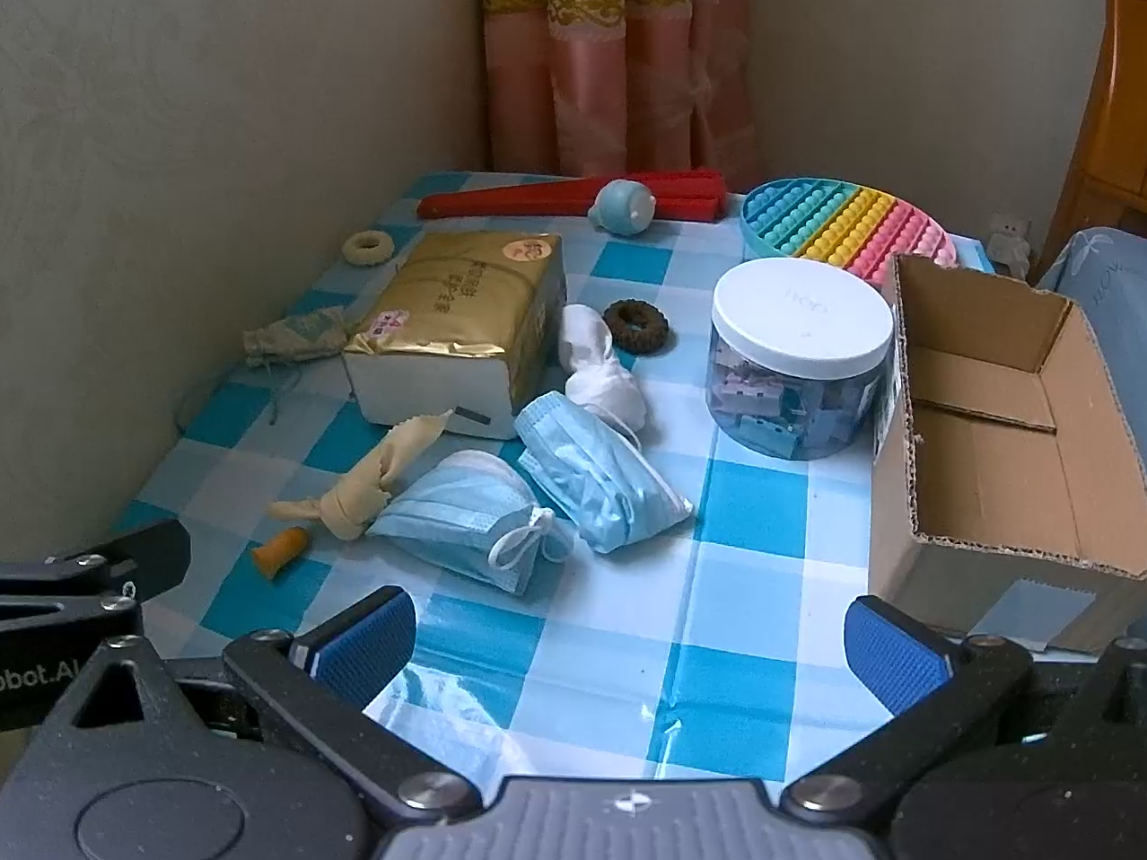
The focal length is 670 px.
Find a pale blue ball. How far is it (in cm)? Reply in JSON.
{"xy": [625, 209], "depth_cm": 49.8}
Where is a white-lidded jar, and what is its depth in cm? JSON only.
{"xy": [800, 357], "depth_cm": 30.7}
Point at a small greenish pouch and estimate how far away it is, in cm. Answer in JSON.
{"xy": [297, 339], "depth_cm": 39.2}
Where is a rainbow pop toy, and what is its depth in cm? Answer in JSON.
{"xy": [844, 227], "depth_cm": 53.2}
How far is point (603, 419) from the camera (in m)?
0.327
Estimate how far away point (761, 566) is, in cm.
30.2
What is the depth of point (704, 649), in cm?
27.1
